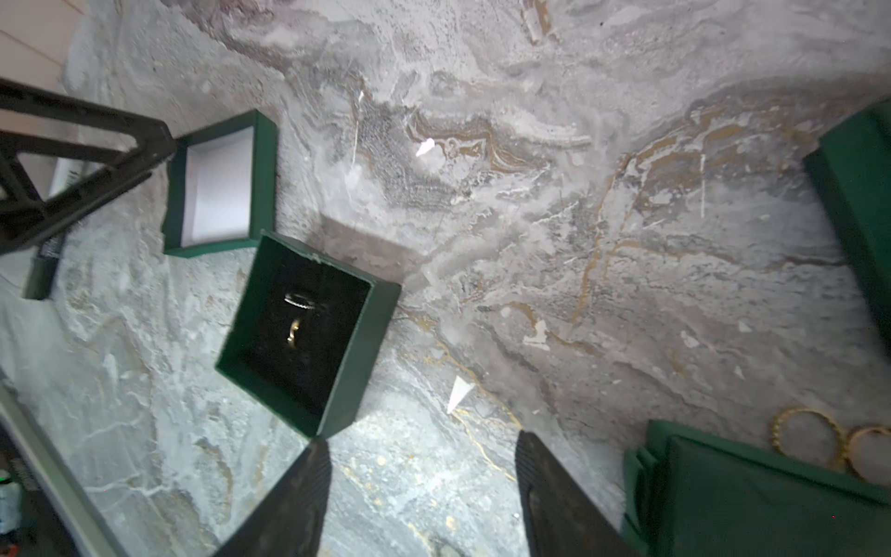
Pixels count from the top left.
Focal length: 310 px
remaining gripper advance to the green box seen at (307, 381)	0.070 m
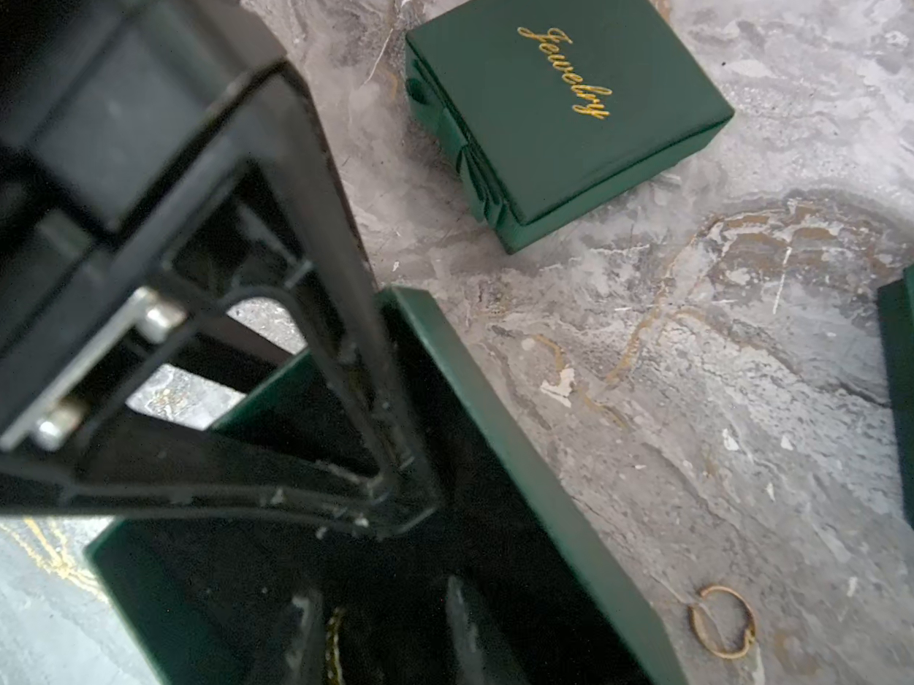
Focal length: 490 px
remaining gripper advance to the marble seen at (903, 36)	0.185 m
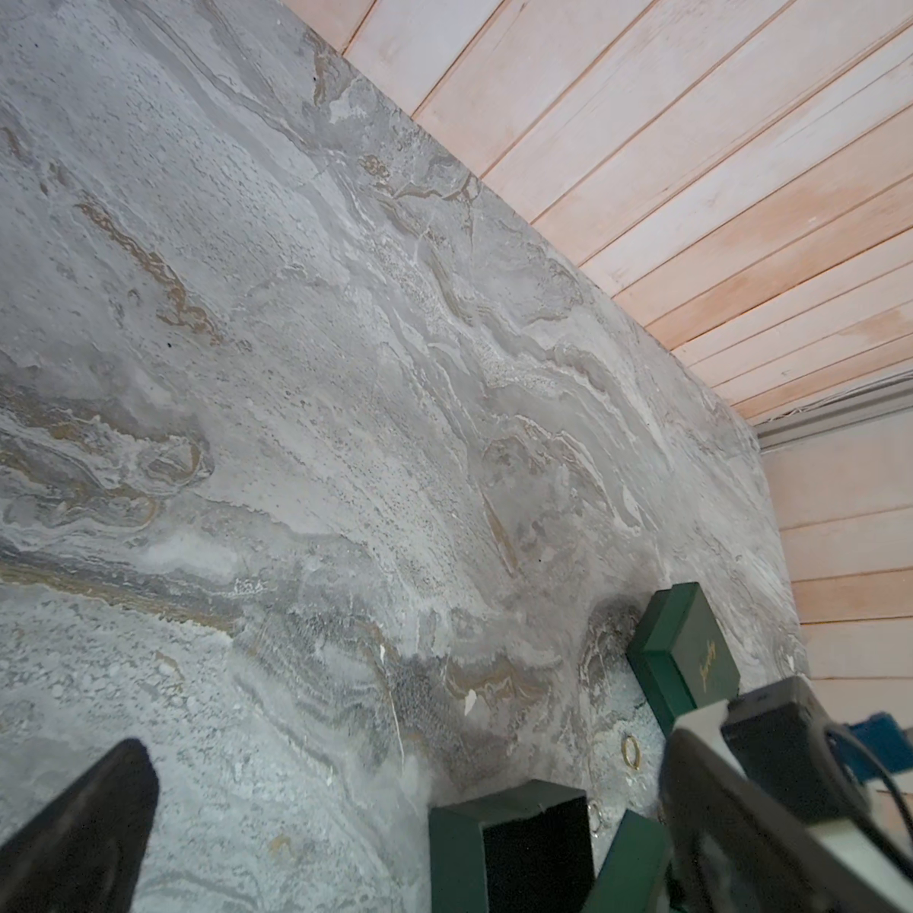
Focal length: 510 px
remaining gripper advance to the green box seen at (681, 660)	0.193 m
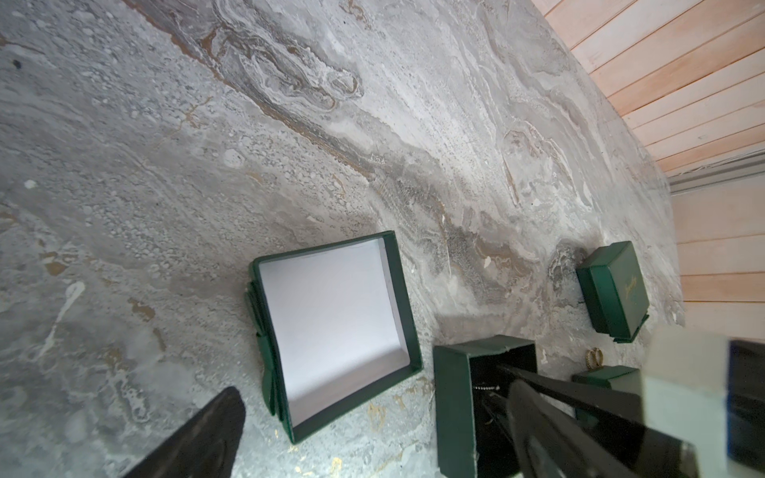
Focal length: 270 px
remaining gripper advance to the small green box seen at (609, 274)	0.188 m
